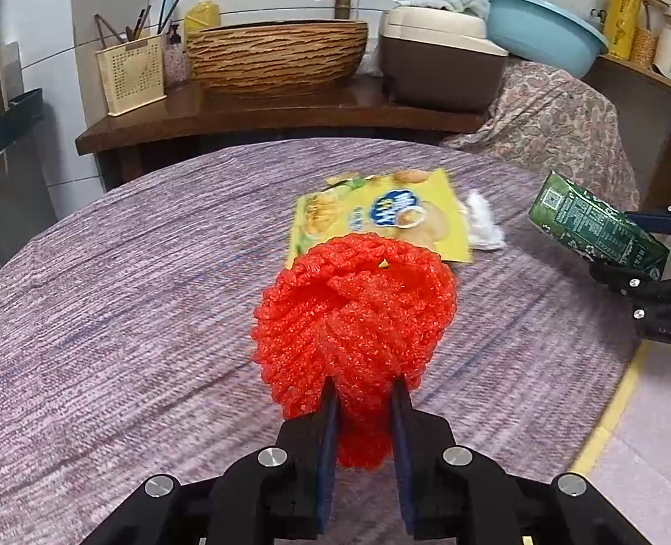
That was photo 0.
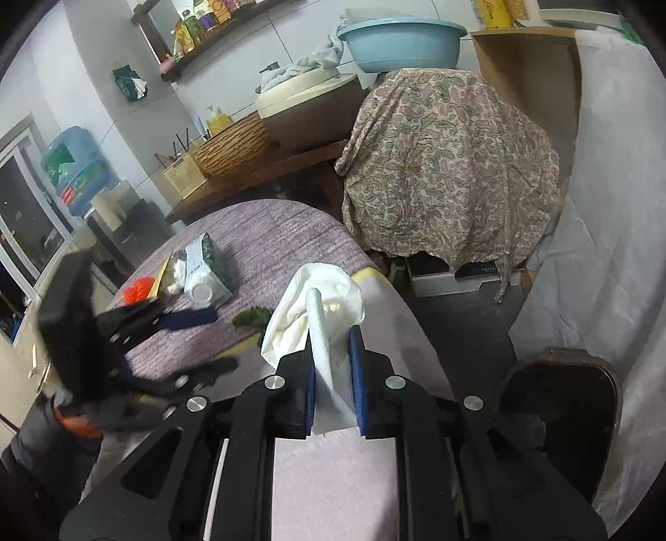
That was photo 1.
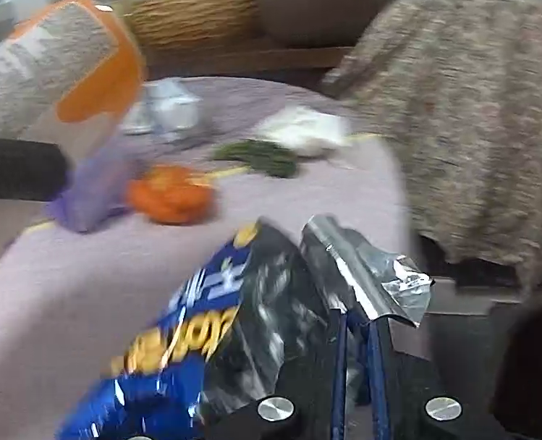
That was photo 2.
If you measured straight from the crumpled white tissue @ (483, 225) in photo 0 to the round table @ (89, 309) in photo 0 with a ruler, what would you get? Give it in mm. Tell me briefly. Looks like 295 millimetres.
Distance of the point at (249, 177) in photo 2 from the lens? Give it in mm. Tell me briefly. That's 362 millimetres.
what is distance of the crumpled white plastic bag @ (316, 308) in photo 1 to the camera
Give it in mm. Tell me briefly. Roughly 115 millimetres from the viewpoint.
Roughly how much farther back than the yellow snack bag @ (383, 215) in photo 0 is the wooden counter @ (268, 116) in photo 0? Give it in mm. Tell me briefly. 342 millimetres.
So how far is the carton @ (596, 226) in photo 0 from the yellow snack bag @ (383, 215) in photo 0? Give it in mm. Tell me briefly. About 158 millimetres, straight-line.
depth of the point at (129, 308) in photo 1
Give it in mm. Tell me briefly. I'd estimate 187 millimetres.
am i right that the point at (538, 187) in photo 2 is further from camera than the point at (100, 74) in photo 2 Yes.
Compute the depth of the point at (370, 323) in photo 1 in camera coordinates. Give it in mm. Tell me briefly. It's 198 millimetres away.
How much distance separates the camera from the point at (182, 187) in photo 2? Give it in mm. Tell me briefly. That's 315 millimetres.
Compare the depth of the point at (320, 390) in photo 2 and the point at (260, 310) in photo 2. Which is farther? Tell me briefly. The point at (260, 310) in photo 2 sits farther back.
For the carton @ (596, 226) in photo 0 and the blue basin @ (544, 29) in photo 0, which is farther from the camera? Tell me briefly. Farther: the blue basin
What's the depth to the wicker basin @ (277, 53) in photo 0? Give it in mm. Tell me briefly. 560 millimetres or so.
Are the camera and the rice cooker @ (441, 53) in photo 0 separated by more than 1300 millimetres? No.
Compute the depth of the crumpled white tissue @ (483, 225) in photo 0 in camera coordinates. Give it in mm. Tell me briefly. About 263 millimetres from the camera.
